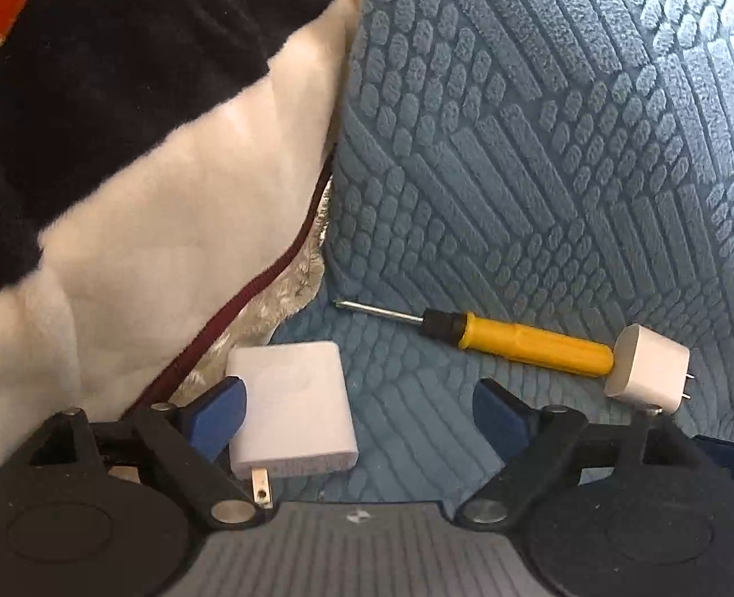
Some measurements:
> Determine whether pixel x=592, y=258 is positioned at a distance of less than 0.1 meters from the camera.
no
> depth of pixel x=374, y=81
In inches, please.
approx. 6.9 inches
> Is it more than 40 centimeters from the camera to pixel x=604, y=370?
no
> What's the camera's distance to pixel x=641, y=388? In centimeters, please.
approx. 20.5 centimeters
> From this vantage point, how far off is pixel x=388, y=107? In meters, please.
approx. 0.181 meters
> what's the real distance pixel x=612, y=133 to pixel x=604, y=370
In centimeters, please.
approx. 13.4 centimeters
